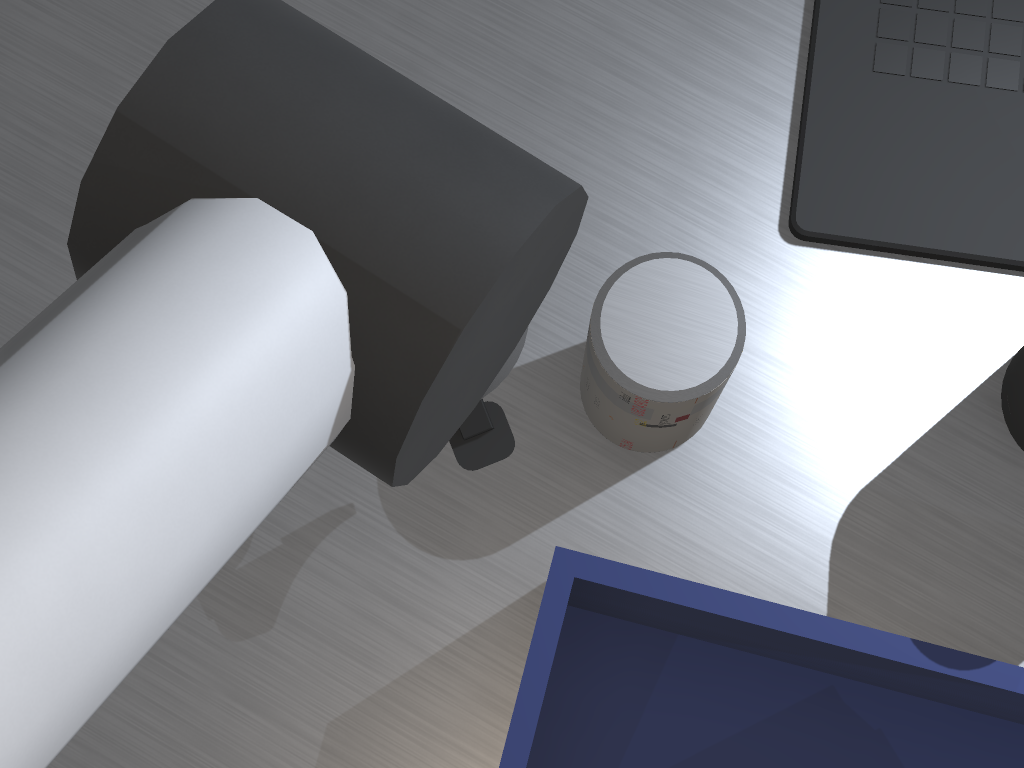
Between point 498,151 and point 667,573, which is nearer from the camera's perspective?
point 498,151

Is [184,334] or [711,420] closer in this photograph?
[184,334]

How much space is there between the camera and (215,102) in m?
0.45

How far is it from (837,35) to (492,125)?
182 mm

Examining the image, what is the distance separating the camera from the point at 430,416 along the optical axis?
1.522ft

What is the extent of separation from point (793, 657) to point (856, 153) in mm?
256

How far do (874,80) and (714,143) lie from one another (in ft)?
0.28

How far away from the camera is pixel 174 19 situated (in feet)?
2.85

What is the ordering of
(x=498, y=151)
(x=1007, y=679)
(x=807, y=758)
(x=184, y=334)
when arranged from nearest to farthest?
(x=184, y=334), (x=498, y=151), (x=1007, y=679), (x=807, y=758)

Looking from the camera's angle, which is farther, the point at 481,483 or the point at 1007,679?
the point at 481,483

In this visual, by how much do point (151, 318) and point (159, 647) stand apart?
1.374ft

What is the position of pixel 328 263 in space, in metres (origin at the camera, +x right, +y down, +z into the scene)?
(-0.048, -0.032, 0.438)

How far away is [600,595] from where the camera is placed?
722mm

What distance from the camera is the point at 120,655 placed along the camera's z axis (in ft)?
1.27

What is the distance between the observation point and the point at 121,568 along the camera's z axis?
38.1 centimetres

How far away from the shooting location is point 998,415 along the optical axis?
32.28 inches

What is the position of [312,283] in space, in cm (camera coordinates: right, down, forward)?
(-5.2, -2.6, 43.3)

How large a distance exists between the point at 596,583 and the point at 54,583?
0.35 meters

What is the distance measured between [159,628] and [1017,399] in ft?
1.69

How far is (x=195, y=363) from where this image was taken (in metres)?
0.41

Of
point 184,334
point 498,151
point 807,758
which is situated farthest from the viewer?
point 807,758

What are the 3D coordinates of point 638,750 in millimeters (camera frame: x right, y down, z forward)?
(59, 171, 781)

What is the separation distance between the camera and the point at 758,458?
0.81m
